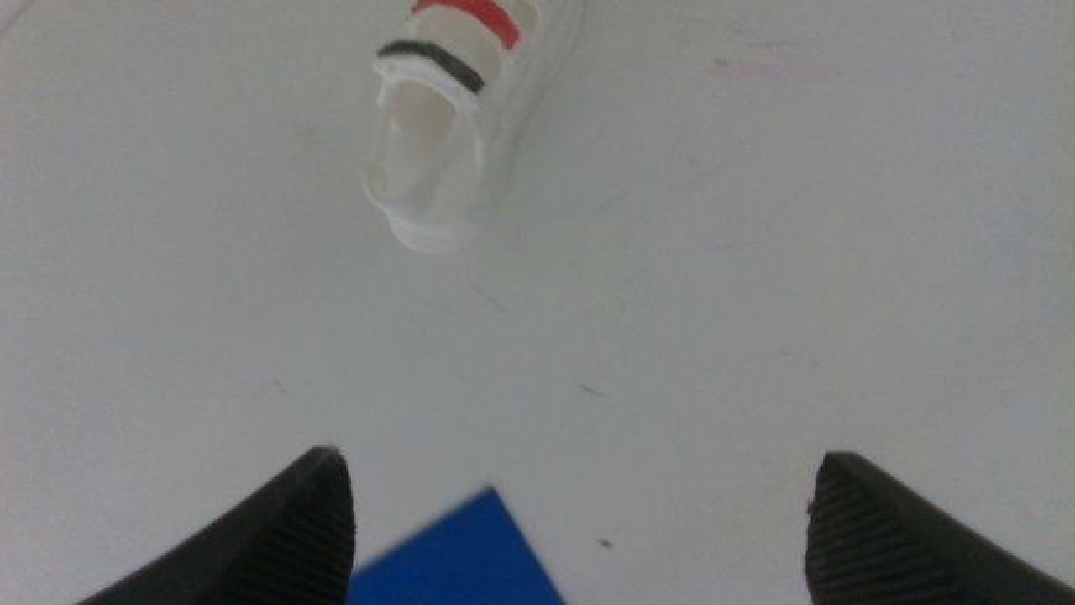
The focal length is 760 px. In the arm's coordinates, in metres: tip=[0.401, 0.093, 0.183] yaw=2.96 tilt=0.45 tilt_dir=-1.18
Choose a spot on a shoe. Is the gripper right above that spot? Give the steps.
Shoe: pixel (456, 101)
Where the gripper would land: (669, 401)
Error right in the picture ≈ -0.067 m
Error up in the picture ≈ 0.106 m
Picture right, in the arm's axes = (cos(yaw), sin(yaw)) = (cos(2.96), sin(2.96)) = (-0.984, 0.181)
Picture up, in the arm's axes = (-sin(yaw), cos(yaw)) = (-0.181, -0.984)
Move = error right * picture right + error up * picture up = -0.067 * (-0.984, 0.181) + 0.106 * (-0.181, -0.984) = (0.047, -0.116) m
New position = tip + move = (0.401, 0.093) + (0.047, -0.116) = (0.448, -0.023) m
Length of the move = sqrt(0.047^2 + (-0.116)^2) = 0.125 m
Lined up (within 0.02 m)? 0.125 >= 0.02, so no
